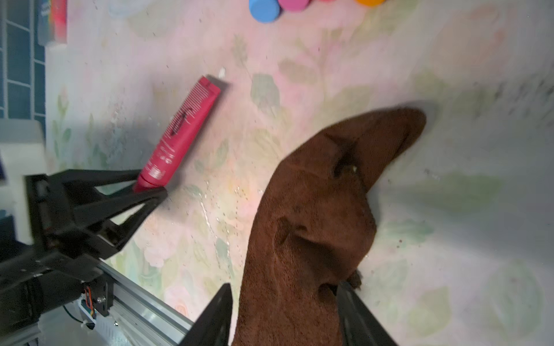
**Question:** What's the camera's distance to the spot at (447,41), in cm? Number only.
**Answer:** 13.9

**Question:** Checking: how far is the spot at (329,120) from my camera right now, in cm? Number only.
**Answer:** 17.8

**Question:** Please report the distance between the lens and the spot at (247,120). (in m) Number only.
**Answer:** 0.218

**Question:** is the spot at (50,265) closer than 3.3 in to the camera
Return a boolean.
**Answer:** false

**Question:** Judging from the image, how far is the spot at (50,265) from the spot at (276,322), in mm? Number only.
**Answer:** 216

